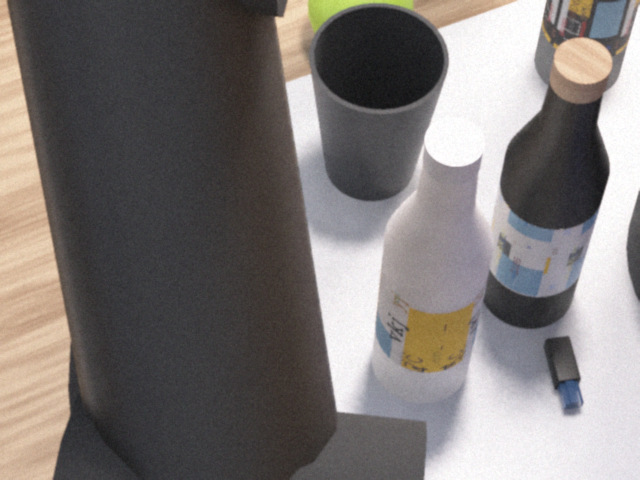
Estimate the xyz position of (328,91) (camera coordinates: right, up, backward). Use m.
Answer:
(0.005, 0.088, -1.018)

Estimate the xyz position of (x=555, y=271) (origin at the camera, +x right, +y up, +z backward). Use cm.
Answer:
(13.9, -1.9, -100.8)

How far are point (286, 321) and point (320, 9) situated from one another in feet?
2.201

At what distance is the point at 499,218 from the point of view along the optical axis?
99.5 centimetres

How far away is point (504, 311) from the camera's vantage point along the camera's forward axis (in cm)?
105.7

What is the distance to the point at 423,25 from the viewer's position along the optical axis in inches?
41.36

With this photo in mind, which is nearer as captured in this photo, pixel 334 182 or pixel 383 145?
pixel 383 145

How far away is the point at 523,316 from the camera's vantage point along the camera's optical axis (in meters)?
1.053

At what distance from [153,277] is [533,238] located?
533 mm

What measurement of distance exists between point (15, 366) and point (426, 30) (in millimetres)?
324

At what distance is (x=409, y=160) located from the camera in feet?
3.543

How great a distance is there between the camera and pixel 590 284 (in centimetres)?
108.4

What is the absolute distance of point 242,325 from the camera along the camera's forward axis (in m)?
0.479

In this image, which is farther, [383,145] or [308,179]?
[308,179]

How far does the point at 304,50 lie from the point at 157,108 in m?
0.722

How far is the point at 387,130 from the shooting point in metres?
1.029

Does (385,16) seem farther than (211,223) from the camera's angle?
Yes
